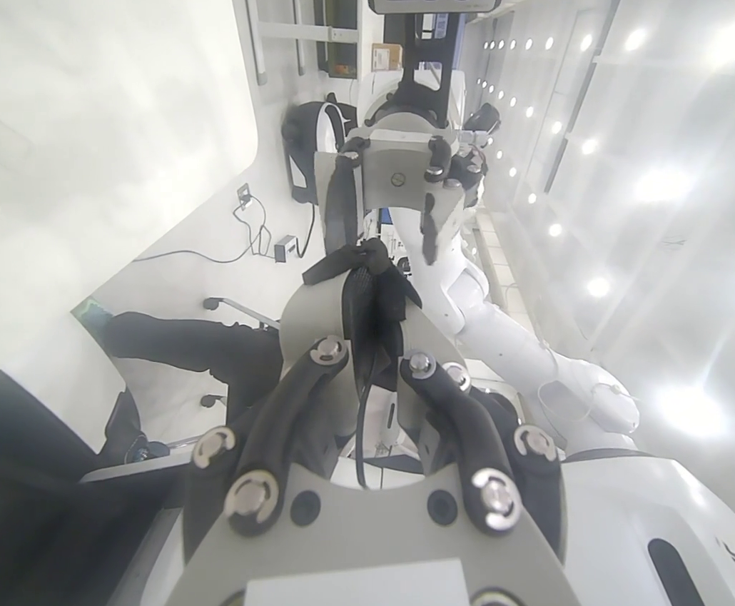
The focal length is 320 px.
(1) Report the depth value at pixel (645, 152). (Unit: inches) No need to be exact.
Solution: 138 inches
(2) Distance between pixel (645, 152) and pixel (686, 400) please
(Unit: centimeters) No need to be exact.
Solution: 281 centimeters
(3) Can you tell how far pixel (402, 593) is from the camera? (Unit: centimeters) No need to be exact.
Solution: 5 centimeters
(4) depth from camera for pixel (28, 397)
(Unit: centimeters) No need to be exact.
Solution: 54 centimeters
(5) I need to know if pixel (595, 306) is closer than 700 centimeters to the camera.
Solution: Yes
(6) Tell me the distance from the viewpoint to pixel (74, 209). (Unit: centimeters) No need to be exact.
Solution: 26 centimeters
